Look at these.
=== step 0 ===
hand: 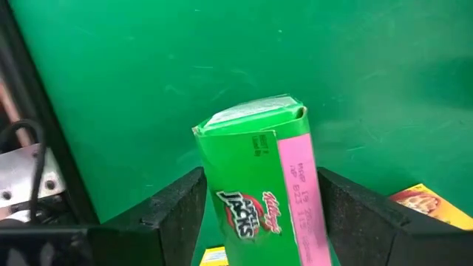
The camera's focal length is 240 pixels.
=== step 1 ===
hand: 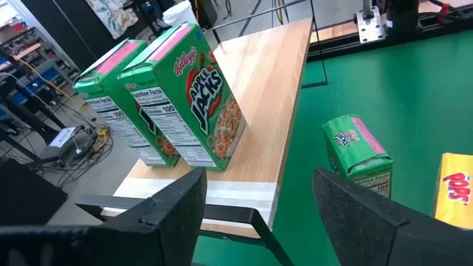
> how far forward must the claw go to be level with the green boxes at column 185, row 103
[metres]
around 0.094 m
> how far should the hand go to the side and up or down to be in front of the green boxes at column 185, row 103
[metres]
left: 0.053 m; up: 0.013 m
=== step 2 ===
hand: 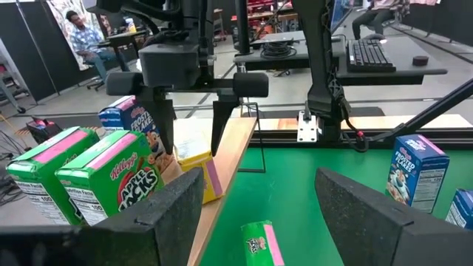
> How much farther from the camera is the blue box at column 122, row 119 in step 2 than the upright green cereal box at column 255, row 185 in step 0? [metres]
0.230 m
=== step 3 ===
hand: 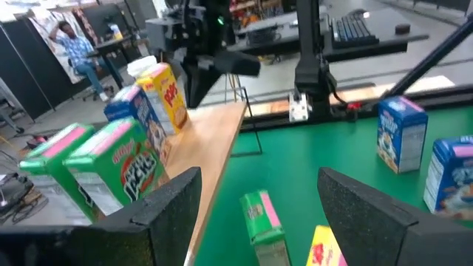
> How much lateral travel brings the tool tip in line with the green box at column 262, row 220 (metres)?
right: 0.018 m
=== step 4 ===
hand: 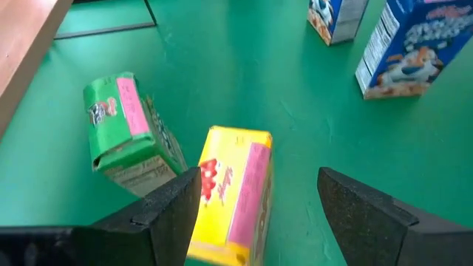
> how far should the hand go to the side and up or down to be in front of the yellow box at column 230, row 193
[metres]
left: 0.014 m; down: 0.014 m
